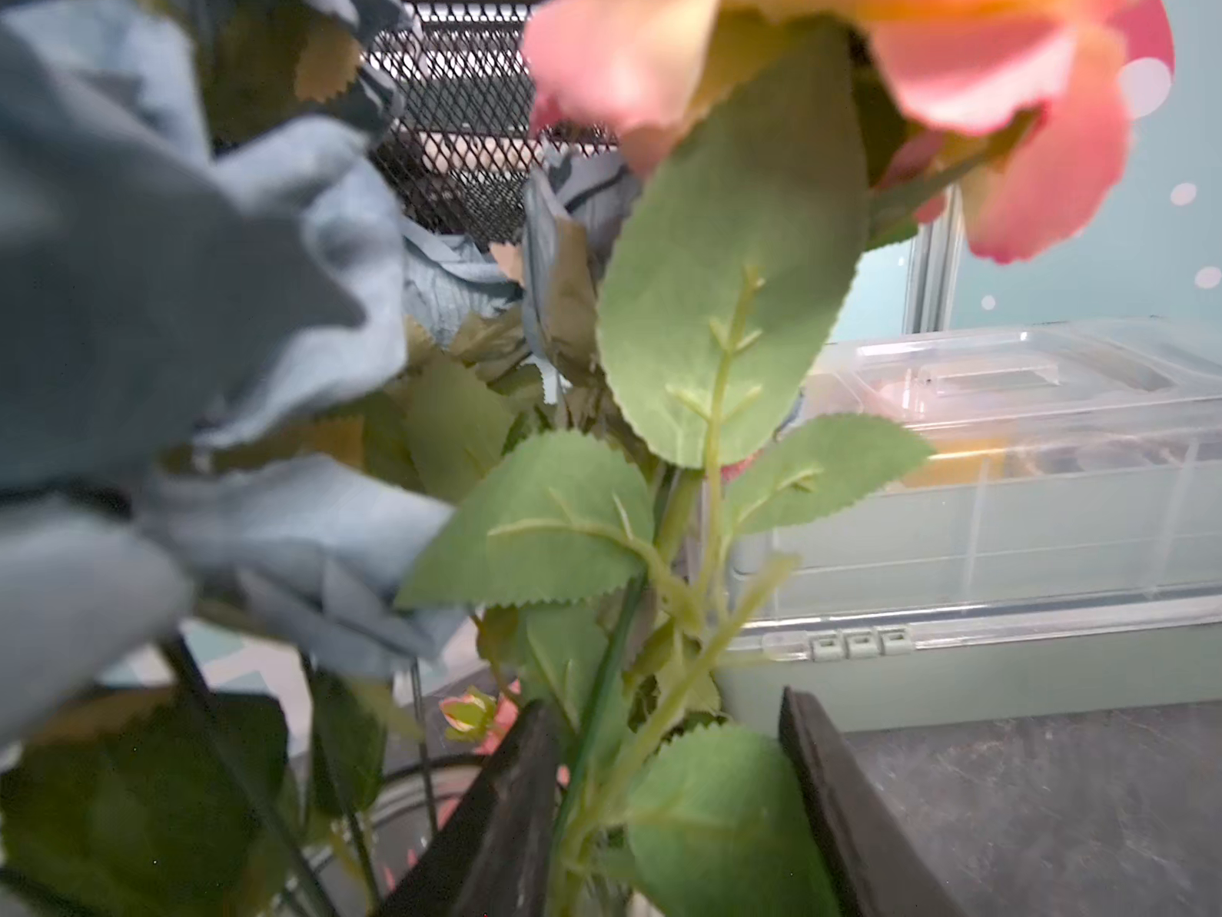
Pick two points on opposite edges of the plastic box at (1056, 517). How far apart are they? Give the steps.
Real span ≈ 25.6 cm
Endpoints: (1043, 327), (1071, 710)
Apparent span = √((1071 - 1043)² + (710 - 327)²) = 384 px
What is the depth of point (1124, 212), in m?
0.444
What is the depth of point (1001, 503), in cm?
28.0
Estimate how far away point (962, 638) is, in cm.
28.8
